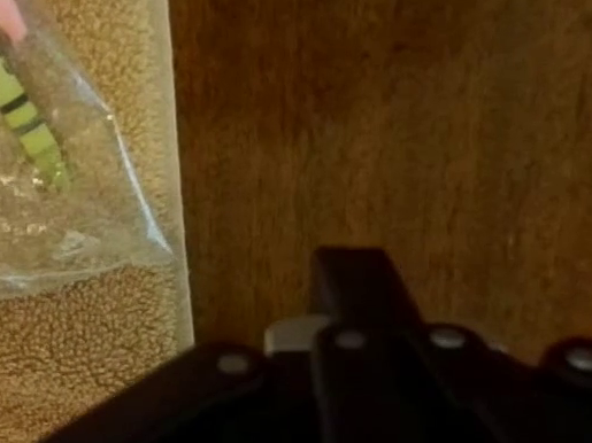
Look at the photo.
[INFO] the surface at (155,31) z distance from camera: 208 mm.
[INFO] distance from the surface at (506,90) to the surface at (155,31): 94 mm.
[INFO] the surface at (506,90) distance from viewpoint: 230 mm.
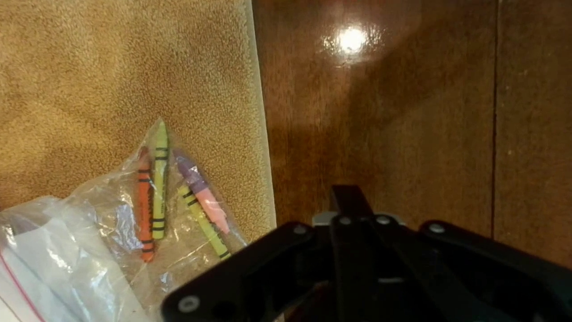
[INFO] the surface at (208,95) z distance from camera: 237 mm.
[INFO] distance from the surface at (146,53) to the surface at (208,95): 53 mm.
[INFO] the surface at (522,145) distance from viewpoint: 255 mm.
